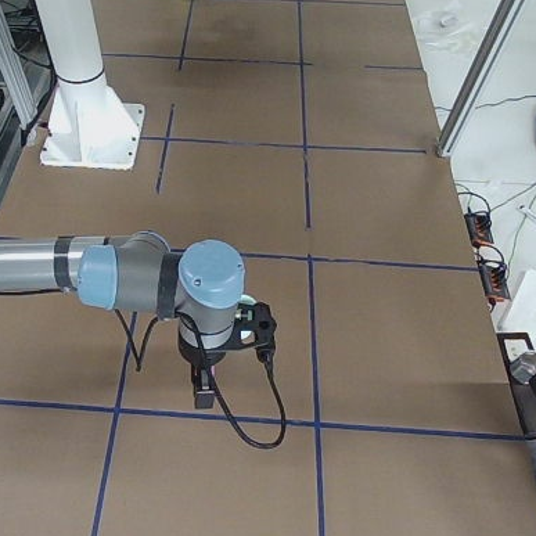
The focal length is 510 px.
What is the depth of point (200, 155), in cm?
144.6
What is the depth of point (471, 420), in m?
1.011
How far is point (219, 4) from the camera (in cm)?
190.9
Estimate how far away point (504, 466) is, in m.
0.961
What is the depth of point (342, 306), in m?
1.162
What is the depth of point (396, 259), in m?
1.241
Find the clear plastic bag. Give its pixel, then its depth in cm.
(448, 29), 194.9 cm
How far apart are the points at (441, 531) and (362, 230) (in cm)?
68.2
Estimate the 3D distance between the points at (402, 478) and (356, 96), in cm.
113.7
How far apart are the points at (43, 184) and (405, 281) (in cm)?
96.1
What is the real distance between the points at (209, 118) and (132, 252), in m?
1.022
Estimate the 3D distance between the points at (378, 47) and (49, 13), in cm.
114.9
